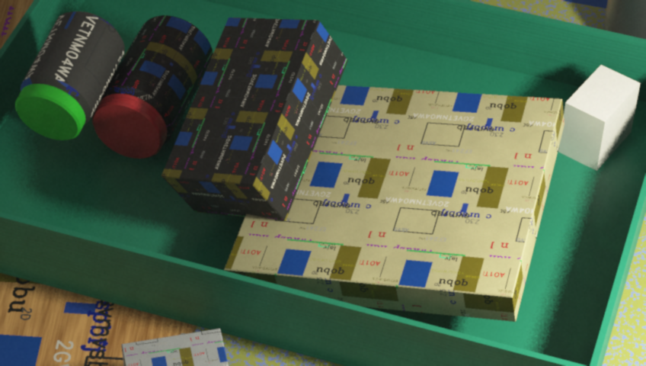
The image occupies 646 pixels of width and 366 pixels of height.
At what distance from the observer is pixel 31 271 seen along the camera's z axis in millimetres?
1545

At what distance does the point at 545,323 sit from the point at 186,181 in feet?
1.077

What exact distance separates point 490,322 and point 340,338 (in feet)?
0.455

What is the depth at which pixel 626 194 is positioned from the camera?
163.1 cm

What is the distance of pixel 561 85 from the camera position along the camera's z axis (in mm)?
1730

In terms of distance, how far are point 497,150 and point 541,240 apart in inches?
3.88

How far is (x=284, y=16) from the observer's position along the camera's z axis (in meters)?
1.790

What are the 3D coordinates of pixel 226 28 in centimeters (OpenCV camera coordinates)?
(-8.6, -13.7, 159.5)

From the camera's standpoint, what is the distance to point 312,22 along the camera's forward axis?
1.553 meters

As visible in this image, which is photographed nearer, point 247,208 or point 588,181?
point 247,208

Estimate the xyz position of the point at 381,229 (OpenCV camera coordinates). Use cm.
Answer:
(4.9, 3.9, 150.5)

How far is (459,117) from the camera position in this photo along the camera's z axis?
158.6 cm

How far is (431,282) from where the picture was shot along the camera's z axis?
4.772 feet

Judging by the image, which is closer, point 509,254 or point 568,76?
point 509,254

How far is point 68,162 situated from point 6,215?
0.156m

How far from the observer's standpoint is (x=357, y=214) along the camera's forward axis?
1.522 m
